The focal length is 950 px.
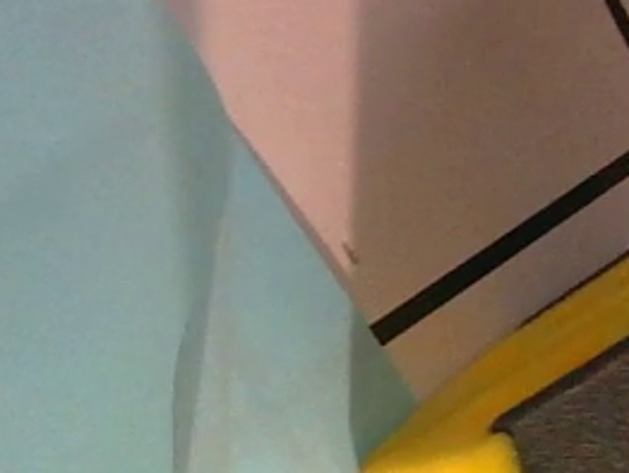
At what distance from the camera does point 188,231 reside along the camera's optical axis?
0.14 meters

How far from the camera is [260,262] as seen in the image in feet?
0.48

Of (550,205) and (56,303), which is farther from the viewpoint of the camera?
(550,205)

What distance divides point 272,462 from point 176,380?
1.9cm

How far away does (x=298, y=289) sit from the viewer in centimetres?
14.9

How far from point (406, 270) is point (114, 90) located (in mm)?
56

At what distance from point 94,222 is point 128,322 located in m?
0.01

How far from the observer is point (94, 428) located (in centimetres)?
13.1

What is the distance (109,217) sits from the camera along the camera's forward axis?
0.14m

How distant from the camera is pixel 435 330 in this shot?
0.526 feet

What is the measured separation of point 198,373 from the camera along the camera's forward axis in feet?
0.46

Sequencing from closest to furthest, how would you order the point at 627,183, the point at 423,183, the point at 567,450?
the point at 567,450 < the point at 423,183 < the point at 627,183

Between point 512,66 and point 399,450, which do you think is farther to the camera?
point 512,66

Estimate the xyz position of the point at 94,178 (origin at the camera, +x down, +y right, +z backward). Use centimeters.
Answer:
(-0.8, -3.2, -13.5)

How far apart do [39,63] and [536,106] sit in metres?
0.09

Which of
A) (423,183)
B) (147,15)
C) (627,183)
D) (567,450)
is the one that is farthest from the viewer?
(627,183)

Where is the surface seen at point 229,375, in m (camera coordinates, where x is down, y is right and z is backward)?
(0.021, -0.013, -0.142)

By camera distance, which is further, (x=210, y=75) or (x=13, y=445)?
(x=210, y=75)

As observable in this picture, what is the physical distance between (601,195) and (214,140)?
0.07 m

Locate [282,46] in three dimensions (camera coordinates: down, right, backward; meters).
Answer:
(-0.030, -0.005, -0.152)

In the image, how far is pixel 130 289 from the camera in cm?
13.6

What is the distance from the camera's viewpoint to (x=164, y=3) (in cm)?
14.3

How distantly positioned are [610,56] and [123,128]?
0.10 m
